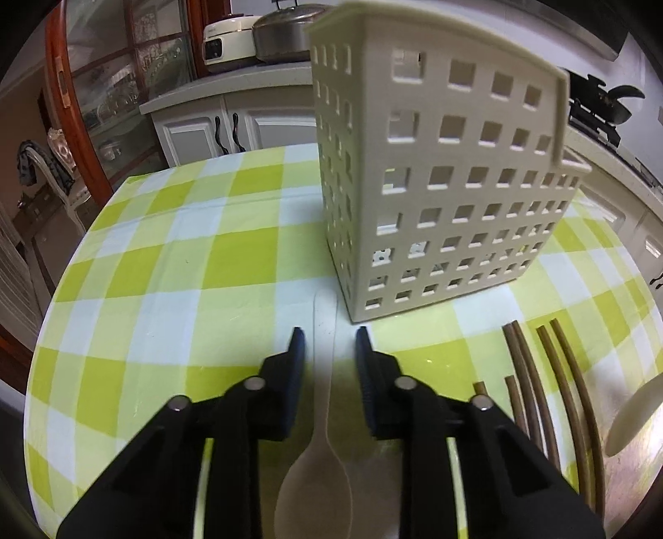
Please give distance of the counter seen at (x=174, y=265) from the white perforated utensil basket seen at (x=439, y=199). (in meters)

0.197

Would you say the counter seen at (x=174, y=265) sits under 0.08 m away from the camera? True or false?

false

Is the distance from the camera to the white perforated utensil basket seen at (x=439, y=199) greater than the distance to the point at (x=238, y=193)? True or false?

false

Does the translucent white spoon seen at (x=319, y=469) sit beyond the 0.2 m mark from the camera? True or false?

false

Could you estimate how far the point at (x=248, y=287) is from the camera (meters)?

0.168

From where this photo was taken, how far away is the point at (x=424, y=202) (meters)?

0.084

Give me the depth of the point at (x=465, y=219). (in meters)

0.096

